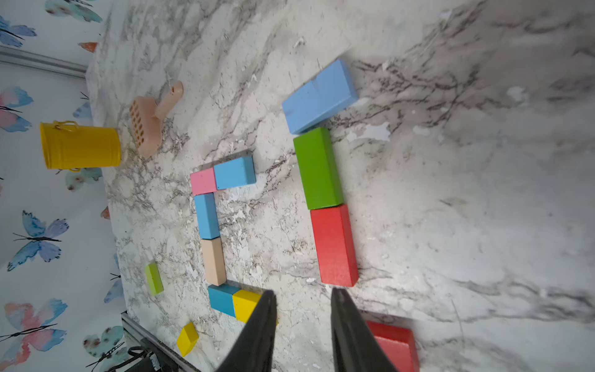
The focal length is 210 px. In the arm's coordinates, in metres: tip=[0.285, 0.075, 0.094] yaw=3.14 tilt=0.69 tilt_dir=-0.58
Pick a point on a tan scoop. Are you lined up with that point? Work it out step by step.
Tan scoop: pixel (146, 122)
Spot straight below the gripper: (364, 241)
Gap right in the picture ~ -0.367 m
Gap up in the picture ~ 0.119 m
Picture right, in the arm's axes = (cos(yaw), sin(yaw)) = (cos(3.14), sin(3.14)) = (-1.000, 0.002)
Picture up, in the arm's axes = (-sin(yaw), cos(yaw)) = (-0.002, -1.000)
Move = gap right * picture right + gap up * picture up = -0.367 * (-1.000, 0.002) + 0.119 * (-0.002, -1.000) = (0.367, -0.120) m
New position = tip + move = (0.285, 0.075) + (0.367, -0.120) = (0.652, -0.045) m
Length of the move = sqrt(0.367**2 + (-0.120)**2) = 0.386 m
Lined up (within 0.02 m)? 0.386 >= 0.02, so no
